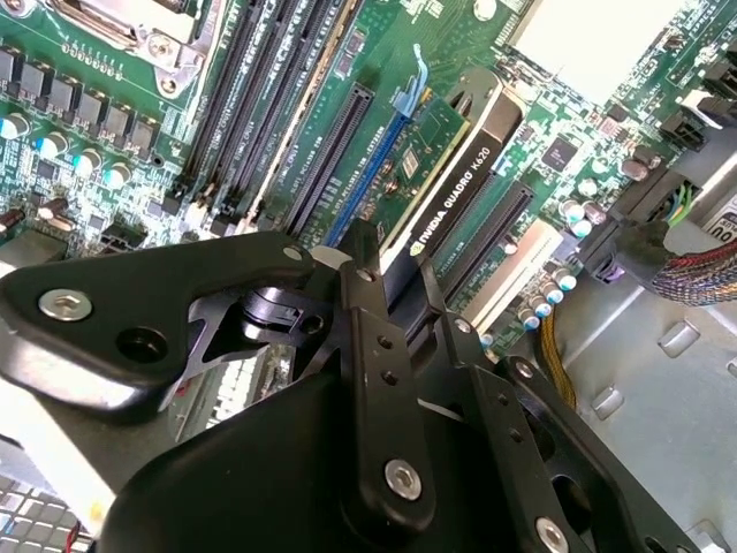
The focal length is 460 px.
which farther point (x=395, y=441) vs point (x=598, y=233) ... point (x=598, y=233)
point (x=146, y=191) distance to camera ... 198 millimeters
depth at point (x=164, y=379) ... 64 millimeters
